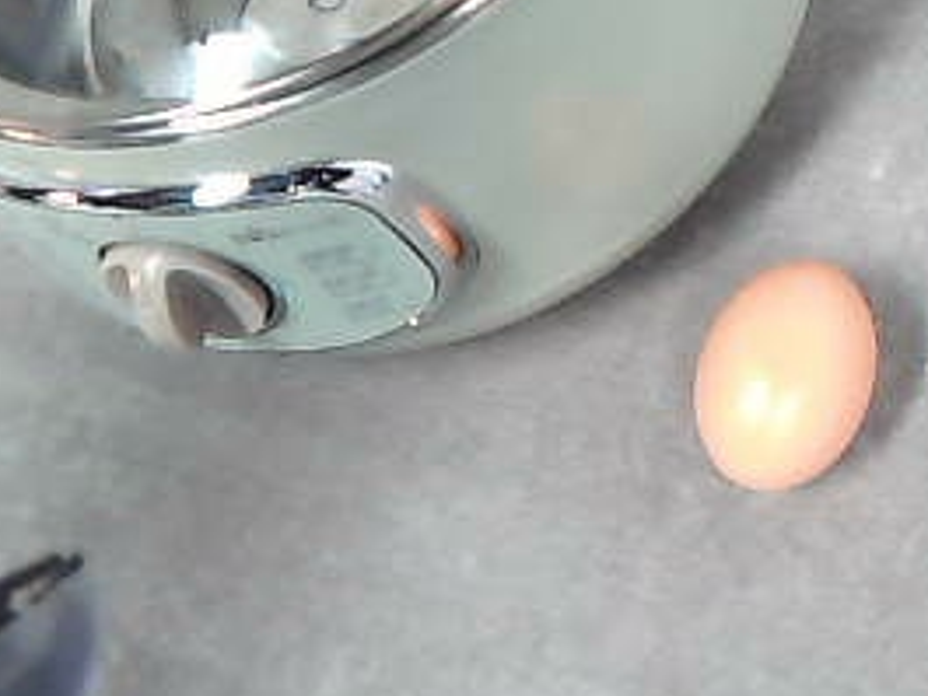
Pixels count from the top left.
### To drag the egg at <786, 375> toward the centre of the photo, which way should it be pulled, right or left?
left

### Suppose two copies of the egg at <786, 375> slid sideways at the same speed in opposite directions. Which way, right or left, is the one that exits the photo first going?
right

